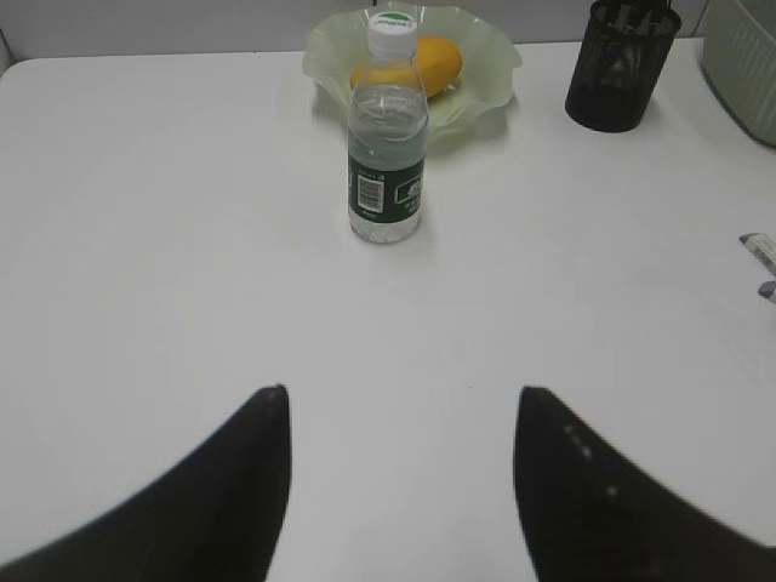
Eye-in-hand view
I'm trying to aim at the bottle near <389, 108> — tell me the sideways and up/down shift. I need it in mm. Use a full sentence. -> In the plane perpendicular to the gripper's axis, the tool must move to align with the bottle near <389, 108> by 4 millimeters left and 35 millimeters up.
In the approach direction, what's the distance between the fingertips and the bottle near <389, 108> (mm)? Use a full sentence. -> Looking down the gripper's axis, the fingertips are behind the bottle near <389, 108> by 301 millimeters.
